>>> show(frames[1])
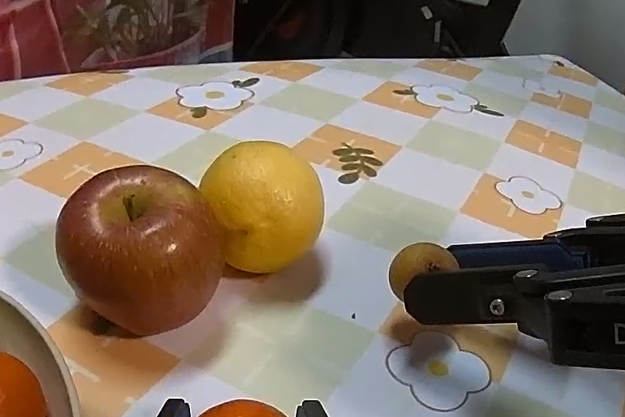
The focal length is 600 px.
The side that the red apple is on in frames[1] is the left.
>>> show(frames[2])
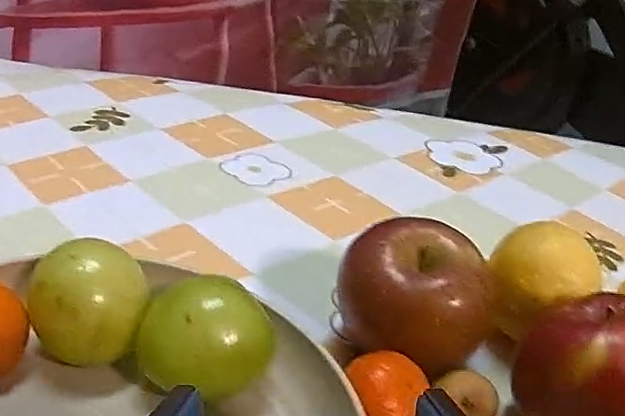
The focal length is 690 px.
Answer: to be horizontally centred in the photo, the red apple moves left.
